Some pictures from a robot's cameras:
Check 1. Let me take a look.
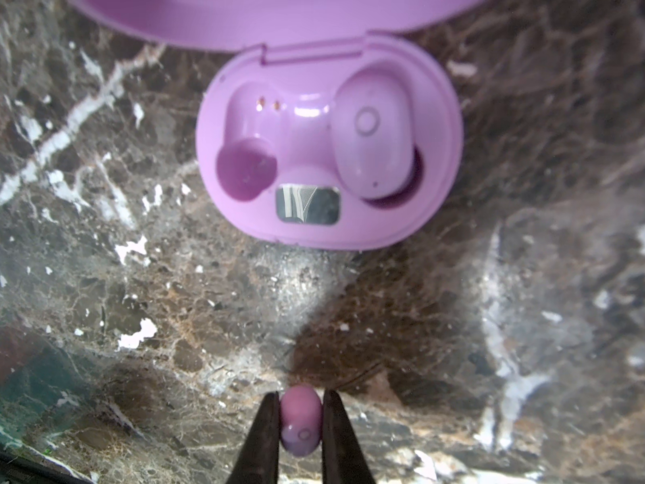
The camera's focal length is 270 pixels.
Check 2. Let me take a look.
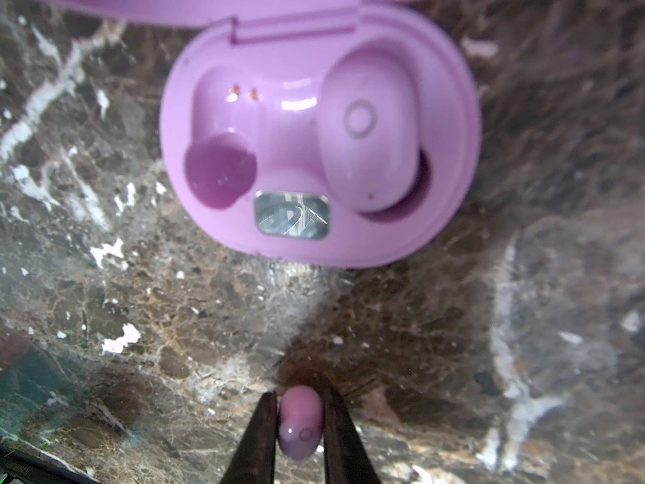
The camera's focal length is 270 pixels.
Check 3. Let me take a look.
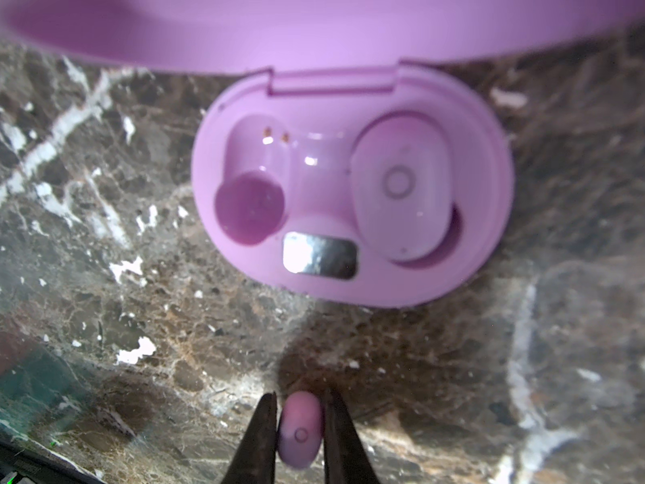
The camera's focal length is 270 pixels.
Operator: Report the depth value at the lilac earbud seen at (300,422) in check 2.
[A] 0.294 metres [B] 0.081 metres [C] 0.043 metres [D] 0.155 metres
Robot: [B] 0.081 metres
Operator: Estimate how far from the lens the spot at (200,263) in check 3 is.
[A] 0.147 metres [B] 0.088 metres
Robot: [B] 0.088 metres
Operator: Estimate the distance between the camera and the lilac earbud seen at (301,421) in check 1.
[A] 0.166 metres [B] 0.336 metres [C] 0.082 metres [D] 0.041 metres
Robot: [C] 0.082 metres
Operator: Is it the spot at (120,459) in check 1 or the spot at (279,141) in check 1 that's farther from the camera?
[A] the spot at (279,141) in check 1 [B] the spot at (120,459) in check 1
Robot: [B] the spot at (120,459) in check 1
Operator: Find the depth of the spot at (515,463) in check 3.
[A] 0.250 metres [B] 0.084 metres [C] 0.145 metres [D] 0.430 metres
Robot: [B] 0.084 metres
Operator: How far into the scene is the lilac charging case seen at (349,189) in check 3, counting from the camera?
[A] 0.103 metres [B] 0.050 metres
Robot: [B] 0.050 metres
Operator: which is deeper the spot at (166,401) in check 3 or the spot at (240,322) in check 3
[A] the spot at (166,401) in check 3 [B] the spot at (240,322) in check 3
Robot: [A] the spot at (166,401) in check 3
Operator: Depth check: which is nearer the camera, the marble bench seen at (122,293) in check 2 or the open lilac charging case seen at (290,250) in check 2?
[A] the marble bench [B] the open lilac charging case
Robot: [B] the open lilac charging case
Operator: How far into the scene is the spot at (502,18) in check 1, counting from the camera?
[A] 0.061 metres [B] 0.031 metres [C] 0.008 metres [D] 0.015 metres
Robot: [A] 0.061 metres
